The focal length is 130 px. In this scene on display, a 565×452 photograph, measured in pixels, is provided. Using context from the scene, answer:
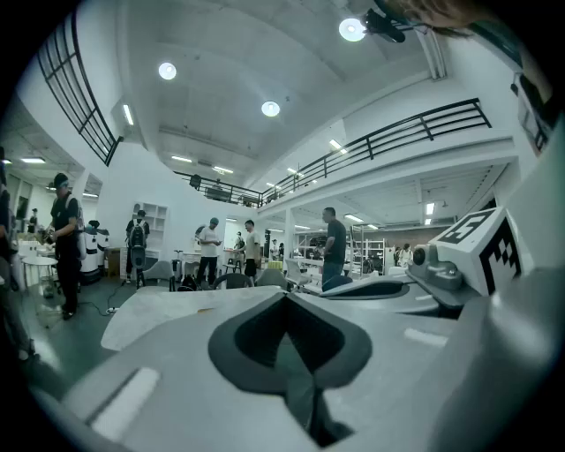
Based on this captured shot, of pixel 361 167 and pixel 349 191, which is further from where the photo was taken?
pixel 349 191

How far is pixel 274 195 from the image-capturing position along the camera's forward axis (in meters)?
5.412

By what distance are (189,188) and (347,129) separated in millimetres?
4608

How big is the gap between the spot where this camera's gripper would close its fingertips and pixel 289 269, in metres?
2.966

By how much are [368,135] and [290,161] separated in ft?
14.172

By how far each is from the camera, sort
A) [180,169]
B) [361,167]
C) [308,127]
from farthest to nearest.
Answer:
1. [180,169]
2. [308,127]
3. [361,167]

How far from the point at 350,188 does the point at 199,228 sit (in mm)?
3861

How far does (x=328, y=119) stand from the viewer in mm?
3194

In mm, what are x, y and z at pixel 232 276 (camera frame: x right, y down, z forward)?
(-732, 700, 1783)

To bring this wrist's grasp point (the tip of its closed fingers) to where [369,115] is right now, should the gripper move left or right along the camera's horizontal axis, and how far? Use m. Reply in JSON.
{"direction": "right", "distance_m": 2.108}

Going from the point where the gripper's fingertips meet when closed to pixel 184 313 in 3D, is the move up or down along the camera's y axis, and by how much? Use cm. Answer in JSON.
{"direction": "down", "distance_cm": 40.0}

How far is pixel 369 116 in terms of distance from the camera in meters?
2.372

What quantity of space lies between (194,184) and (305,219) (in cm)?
465.2

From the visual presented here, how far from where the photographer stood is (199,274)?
2615mm

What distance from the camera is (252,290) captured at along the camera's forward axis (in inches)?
41.83

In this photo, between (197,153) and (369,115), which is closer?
(369,115)

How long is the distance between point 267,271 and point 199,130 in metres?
6.548

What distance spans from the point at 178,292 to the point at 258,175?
697.1 centimetres

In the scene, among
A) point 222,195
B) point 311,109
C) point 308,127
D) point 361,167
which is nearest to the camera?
point 361,167

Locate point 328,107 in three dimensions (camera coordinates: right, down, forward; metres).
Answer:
(1.274, -3.423, 2.895)

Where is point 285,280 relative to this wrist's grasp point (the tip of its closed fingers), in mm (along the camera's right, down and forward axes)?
(19, 705, 1749)

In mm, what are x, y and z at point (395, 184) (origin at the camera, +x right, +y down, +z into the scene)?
(2026, -788, 1952)

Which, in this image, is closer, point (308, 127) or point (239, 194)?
point (308, 127)

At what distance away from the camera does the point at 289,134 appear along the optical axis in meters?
4.459

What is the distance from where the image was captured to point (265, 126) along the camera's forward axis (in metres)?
4.428

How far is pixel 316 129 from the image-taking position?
11.910ft

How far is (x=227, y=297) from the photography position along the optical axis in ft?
2.772
